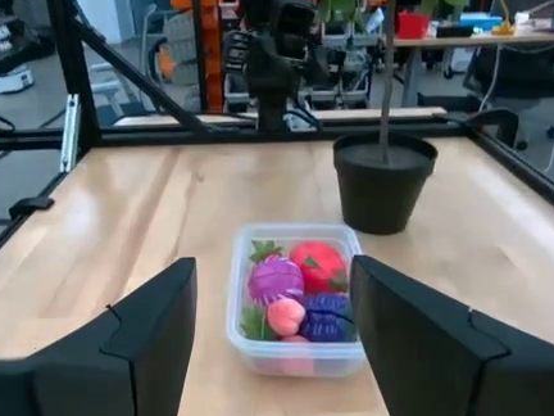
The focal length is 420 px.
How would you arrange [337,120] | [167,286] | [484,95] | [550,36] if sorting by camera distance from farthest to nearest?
[484,95]
[550,36]
[337,120]
[167,286]

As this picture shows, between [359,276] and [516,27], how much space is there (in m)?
2.55

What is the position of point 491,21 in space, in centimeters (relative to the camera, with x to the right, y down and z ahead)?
(108.7, -95.3, 221.5)

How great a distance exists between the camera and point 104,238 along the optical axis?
1.695ft

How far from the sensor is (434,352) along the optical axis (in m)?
0.07

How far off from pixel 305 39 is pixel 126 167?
0.37 metres

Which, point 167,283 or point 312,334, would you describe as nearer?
point 167,283

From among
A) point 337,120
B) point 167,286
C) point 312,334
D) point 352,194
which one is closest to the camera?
point 167,286

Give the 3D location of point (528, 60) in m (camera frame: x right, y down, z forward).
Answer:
(1.409, -0.829, 2.473)

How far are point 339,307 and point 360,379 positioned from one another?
2.30 inches

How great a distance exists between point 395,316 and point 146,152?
749 millimetres

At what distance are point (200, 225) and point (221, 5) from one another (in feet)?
6.49

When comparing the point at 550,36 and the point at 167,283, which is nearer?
the point at 167,283

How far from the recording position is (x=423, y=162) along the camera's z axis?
1.699 ft

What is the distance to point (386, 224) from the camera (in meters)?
0.51

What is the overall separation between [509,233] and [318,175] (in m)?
0.27

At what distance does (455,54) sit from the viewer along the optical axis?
10.428 ft

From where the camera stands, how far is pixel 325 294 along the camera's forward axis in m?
0.38

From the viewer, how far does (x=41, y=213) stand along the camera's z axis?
1.871ft

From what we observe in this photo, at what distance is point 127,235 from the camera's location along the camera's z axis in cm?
52.3

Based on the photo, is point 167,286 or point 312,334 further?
point 312,334

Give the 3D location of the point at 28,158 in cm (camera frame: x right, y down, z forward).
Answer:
(-182.6, -36.3, 285.0)

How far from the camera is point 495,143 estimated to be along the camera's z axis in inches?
29.39
